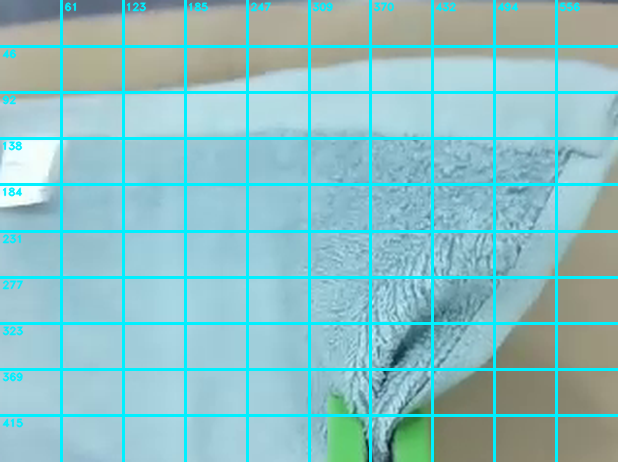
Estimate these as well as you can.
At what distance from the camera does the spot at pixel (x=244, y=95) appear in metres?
About 0.285 m
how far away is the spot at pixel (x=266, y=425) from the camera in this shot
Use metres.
About 0.284 m
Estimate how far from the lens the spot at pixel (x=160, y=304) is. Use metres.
About 0.297 m
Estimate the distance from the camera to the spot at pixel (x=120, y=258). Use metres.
About 0.301 m
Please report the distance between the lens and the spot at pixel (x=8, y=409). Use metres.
About 0.315 m
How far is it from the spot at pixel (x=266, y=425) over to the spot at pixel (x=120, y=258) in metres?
About 0.096 m
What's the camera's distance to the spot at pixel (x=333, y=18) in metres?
About 0.284 m
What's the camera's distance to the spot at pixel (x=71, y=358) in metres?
About 0.307 m
